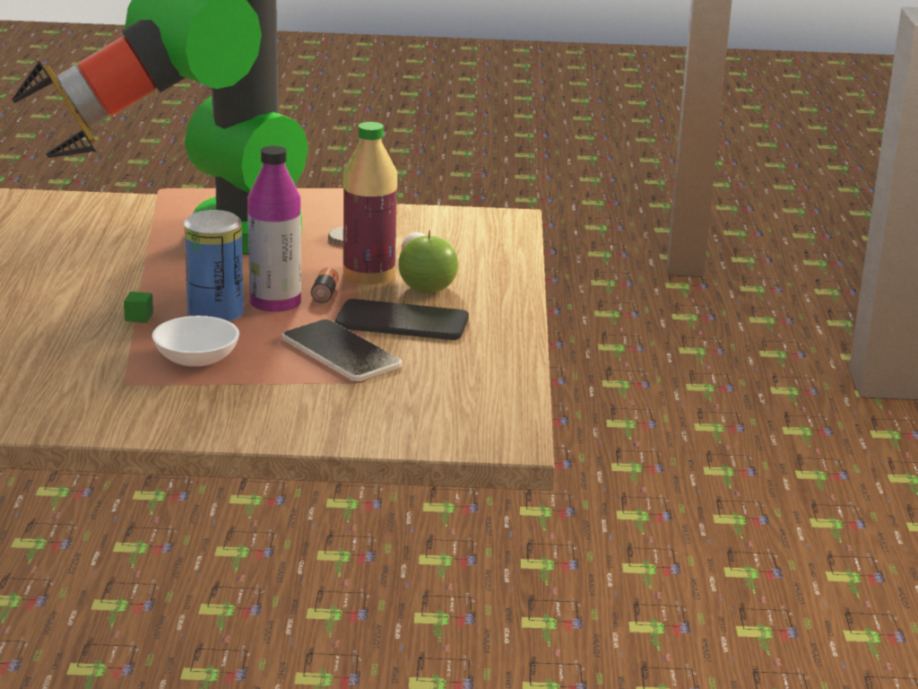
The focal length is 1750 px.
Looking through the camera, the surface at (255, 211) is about 2.04 metres away.
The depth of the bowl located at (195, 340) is 2.00 metres.
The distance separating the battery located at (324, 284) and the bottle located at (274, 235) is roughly 0.10 metres.
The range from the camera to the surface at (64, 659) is 3.02 metres.
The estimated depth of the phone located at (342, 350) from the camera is 1.98 metres.
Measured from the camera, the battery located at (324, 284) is 2.11 metres away.
